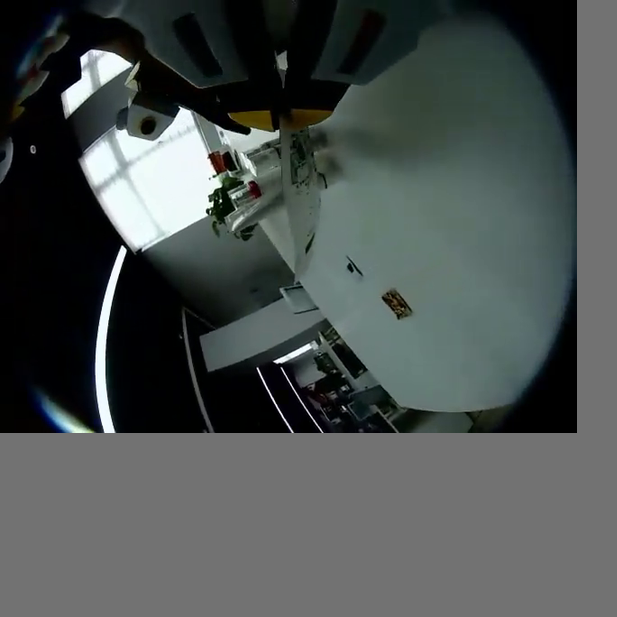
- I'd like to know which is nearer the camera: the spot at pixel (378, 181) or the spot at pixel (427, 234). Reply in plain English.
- The spot at pixel (427, 234).
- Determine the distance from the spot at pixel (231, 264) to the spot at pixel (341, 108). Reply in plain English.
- 314.1 centimetres
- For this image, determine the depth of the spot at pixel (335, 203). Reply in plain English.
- The spot at pixel (335, 203) sits about 34.9 centimetres away.
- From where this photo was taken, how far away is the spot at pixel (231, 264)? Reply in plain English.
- The depth is 304.8 centimetres.
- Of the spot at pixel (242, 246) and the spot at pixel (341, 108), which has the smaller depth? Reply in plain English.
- the spot at pixel (341, 108)
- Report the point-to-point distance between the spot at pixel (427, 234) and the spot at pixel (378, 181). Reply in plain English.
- Looks like 9.1 centimetres.
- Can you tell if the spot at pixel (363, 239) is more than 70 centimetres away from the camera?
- No.
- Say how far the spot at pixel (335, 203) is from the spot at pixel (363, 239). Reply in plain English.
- I'd say 8.4 centimetres.
